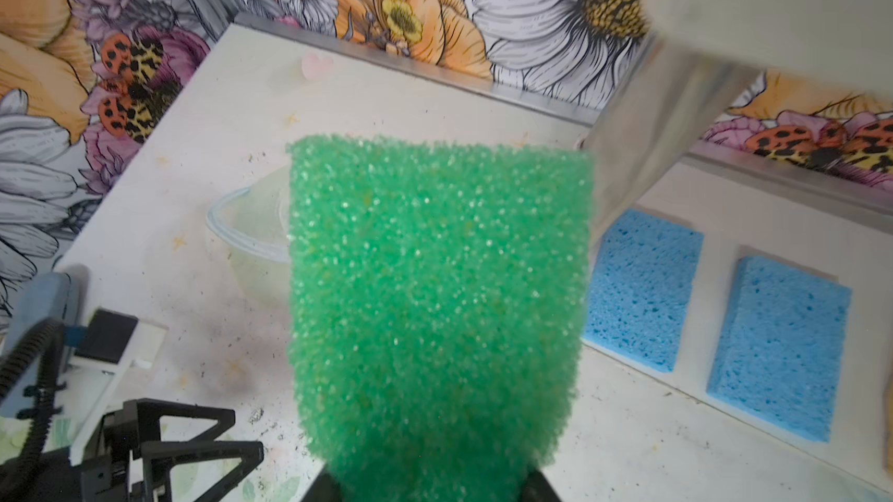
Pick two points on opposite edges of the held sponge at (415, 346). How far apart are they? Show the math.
Physical span ~ 6.8 cm
Edges: (290, 342), (579, 352)
Span in the image = sqrt((579 - 290)**2 + (352 - 342)**2) = 289 px
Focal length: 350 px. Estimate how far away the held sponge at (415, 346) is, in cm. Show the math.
Depth = focal length * physical span / span in the image = 350 * 6.8 / 289 = 8.2 cm
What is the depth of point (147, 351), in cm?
26.3
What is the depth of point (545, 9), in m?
0.386
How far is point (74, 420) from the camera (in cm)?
23.8
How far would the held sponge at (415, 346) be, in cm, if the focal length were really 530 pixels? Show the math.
Depth = focal length * physical span / span in the image = 530 * 6.8 / 289 = 12.5 cm
